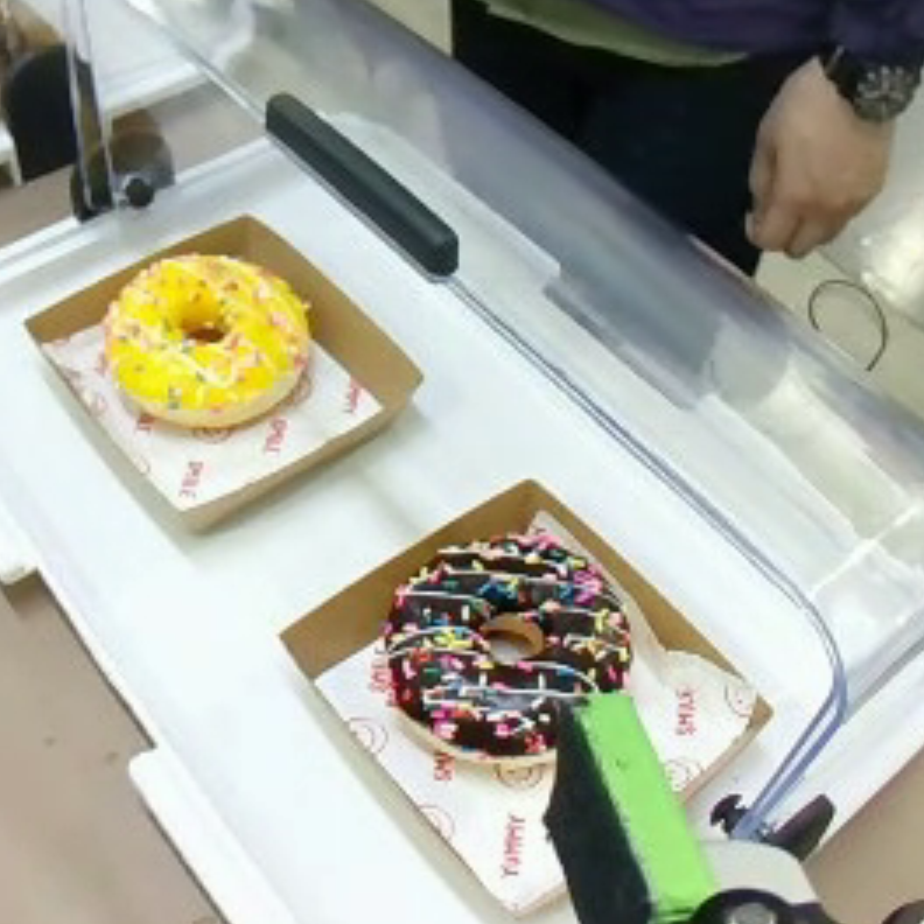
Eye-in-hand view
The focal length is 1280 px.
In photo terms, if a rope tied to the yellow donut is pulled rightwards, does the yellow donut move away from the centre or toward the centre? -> toward the centre
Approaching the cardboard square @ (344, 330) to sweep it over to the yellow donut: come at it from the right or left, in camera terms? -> right
